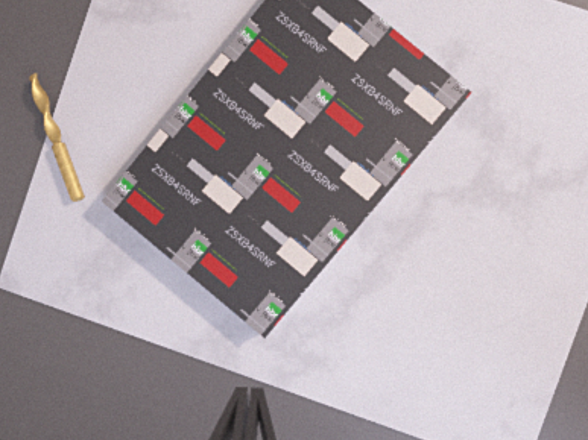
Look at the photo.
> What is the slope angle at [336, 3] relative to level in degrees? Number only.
0
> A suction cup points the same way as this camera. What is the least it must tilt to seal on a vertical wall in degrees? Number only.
85
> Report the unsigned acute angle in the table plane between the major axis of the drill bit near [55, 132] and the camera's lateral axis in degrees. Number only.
70
